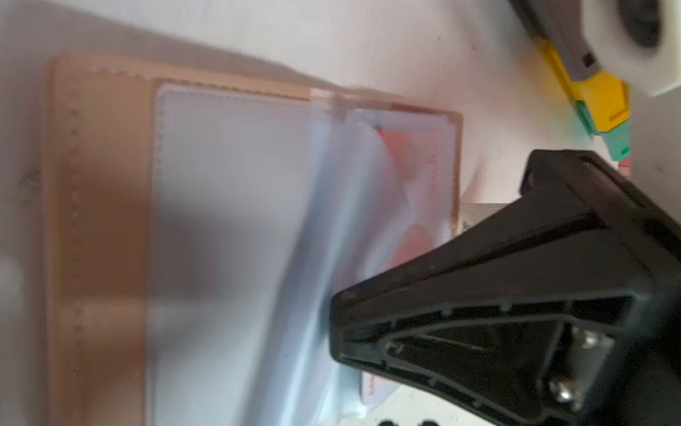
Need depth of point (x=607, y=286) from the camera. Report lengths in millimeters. 105 millimeters
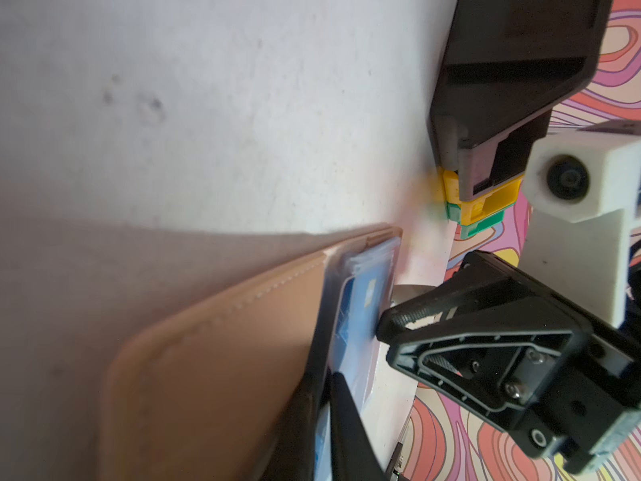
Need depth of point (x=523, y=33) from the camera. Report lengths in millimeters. 153 millimeters
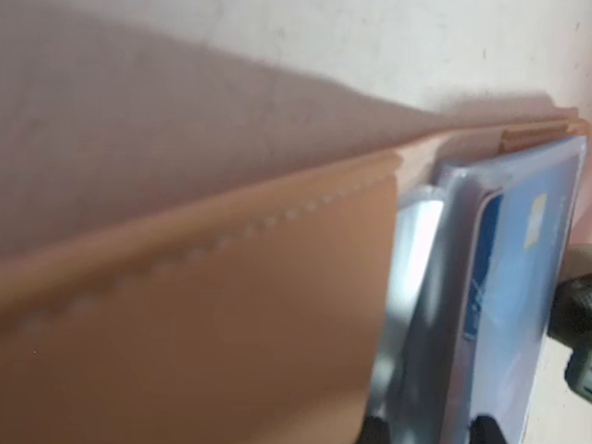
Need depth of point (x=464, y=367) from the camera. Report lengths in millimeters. 103 millimeters
